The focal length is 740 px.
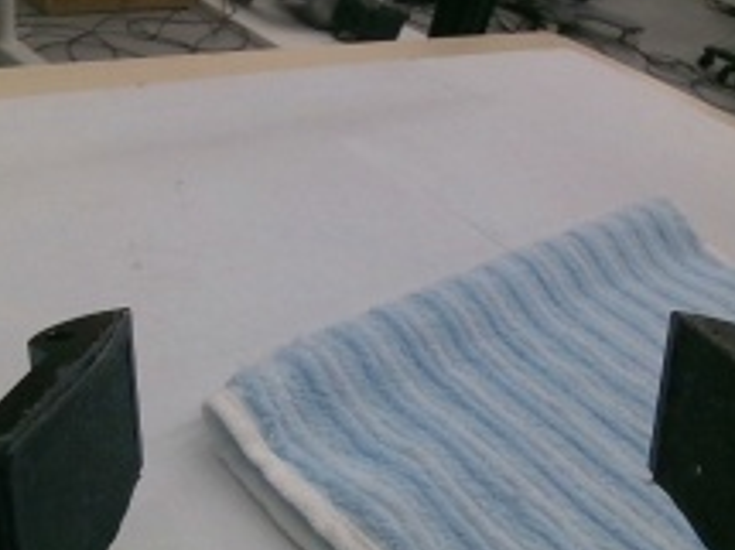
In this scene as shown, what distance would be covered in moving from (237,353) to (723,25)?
4.40 meters

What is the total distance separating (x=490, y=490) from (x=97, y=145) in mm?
216

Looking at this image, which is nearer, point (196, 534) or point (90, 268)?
point (196, 534)

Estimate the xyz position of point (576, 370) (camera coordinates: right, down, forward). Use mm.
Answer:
(72, 34, 261)

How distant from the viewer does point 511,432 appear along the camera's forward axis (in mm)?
226

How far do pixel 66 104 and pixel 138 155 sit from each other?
5.5cm

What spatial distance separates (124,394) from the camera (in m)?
0.09

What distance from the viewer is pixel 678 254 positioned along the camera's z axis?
0.36 metres

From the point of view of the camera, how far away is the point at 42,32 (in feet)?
6.42

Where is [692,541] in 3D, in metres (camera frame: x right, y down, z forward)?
(0.090, 0.074, 0.206)

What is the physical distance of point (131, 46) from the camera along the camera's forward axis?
2.01m

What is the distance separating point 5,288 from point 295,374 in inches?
3.70

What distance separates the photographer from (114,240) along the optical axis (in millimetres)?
256

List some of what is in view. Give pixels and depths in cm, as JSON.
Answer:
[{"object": "towel", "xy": [610, 476], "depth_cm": 21.9}]

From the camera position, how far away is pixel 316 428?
0.20m

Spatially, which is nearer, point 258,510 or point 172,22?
point 258,510

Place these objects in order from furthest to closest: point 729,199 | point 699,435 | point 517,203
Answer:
point 729,199 > point 517,203 > point 699,435

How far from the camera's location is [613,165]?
1.479 ft
